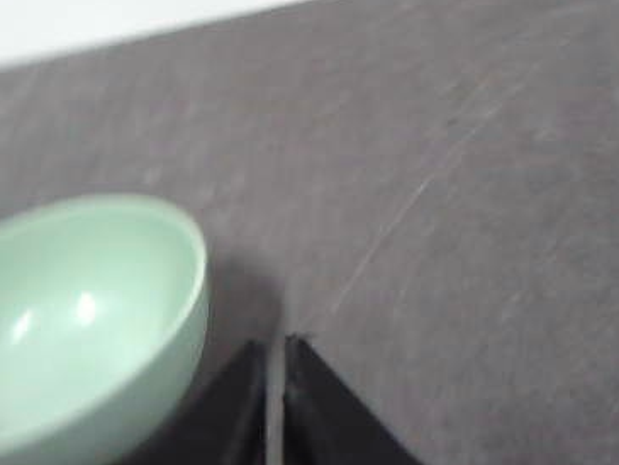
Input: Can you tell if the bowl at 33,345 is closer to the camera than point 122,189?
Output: yes
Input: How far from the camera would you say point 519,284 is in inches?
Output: 13.0
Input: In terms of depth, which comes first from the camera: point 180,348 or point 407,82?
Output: point 180,348
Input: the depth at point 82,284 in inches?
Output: 14.2
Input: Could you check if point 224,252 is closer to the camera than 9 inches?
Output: no
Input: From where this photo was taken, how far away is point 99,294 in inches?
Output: 14.2
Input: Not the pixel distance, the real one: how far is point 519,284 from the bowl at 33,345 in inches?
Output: 8.7
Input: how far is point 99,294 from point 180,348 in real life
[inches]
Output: 4.2
